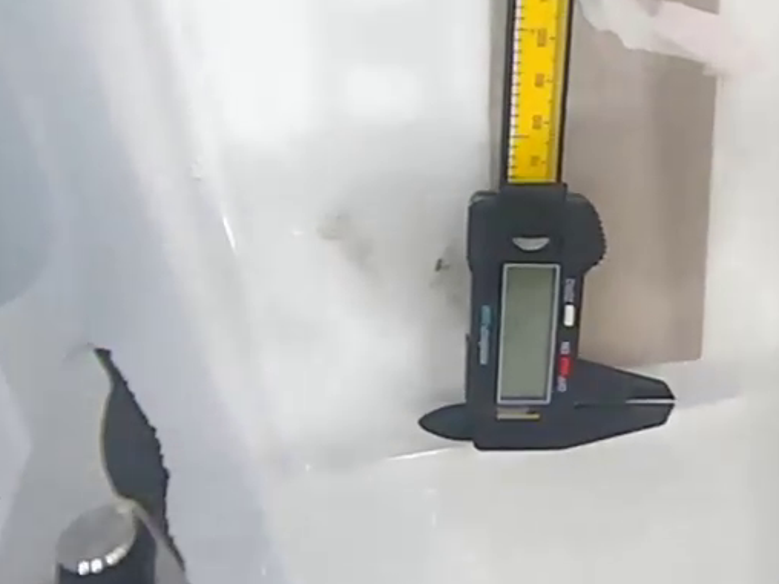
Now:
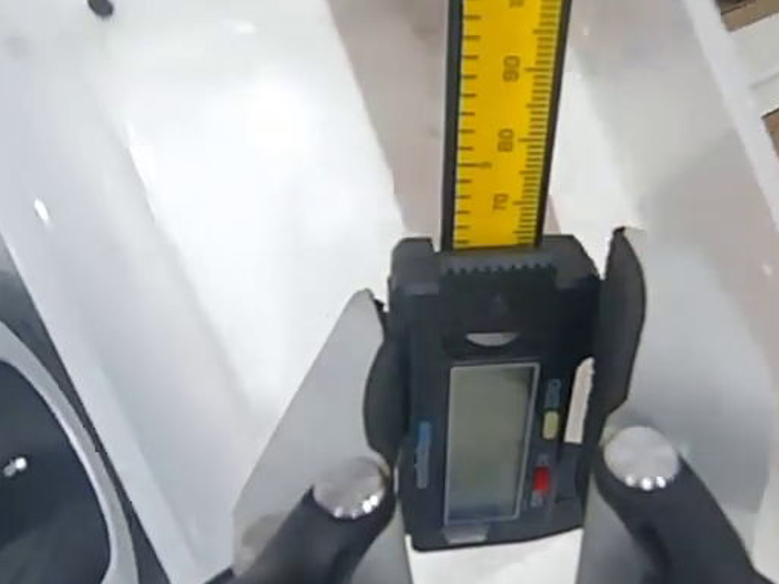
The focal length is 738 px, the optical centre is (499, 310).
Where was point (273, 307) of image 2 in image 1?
[261, 1]
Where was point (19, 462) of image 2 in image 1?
out of view
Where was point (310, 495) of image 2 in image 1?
moved
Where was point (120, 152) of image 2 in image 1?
out of view
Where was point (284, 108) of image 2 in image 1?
out of view
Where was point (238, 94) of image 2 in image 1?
out of view
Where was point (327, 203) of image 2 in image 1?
out of view
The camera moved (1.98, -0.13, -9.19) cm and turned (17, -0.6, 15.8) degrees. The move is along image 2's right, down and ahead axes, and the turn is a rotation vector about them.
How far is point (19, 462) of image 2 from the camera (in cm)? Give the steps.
In image 1: out of view, so can't triangulate
Estimated depth ≈ 70.6 cm
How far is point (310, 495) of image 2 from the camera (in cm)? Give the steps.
In image 1: it moved, so can't triangulate
Estimated depth ≈ 8.6 cm
